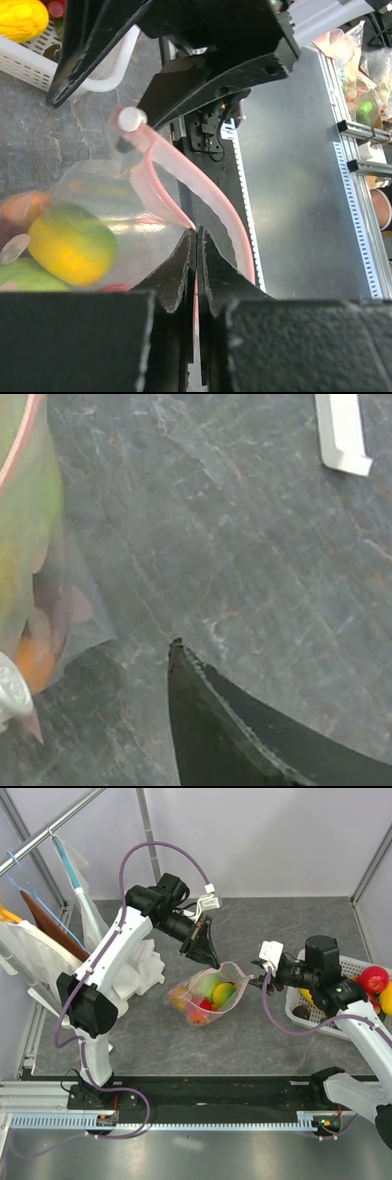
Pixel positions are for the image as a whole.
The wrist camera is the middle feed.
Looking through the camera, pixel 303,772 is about 8.1 cm away.
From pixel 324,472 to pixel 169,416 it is 14.5 cm.
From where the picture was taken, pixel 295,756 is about 8.9 cm away.
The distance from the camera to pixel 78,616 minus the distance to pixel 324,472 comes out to -14.5 cm.
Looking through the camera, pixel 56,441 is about 43.0 cm away.
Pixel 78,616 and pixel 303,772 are 32.9 cm apart.
